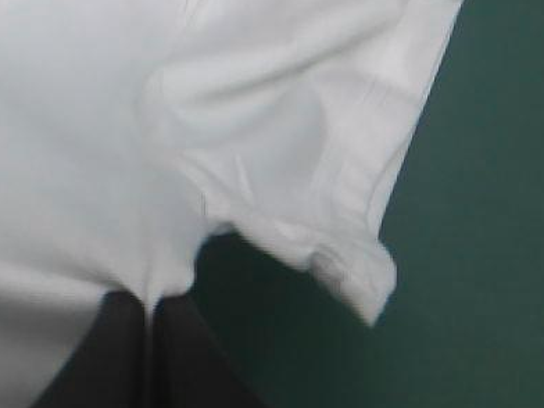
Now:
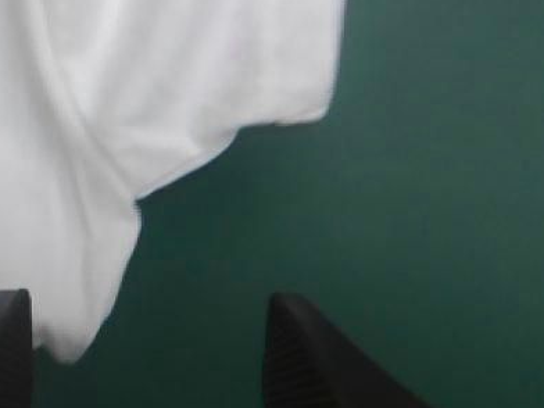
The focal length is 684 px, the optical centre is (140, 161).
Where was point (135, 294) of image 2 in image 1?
out of view
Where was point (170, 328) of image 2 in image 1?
out of view
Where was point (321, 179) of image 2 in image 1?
out of view
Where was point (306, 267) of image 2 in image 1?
out of view
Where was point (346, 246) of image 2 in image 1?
out of view
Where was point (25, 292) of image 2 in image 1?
on the gripper
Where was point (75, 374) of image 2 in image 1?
out of view
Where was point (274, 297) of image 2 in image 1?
on the gripper
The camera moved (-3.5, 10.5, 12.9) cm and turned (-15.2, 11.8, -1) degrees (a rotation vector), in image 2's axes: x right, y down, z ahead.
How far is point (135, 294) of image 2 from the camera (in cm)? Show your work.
Same point in image 1: out of view, so can't triangulate
Estimated depth ≈ 21.6 cm
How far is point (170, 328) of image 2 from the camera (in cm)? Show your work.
Same point in image 1: out of view, so can't triangulate
Estimated depth ≈ 21.8 cm
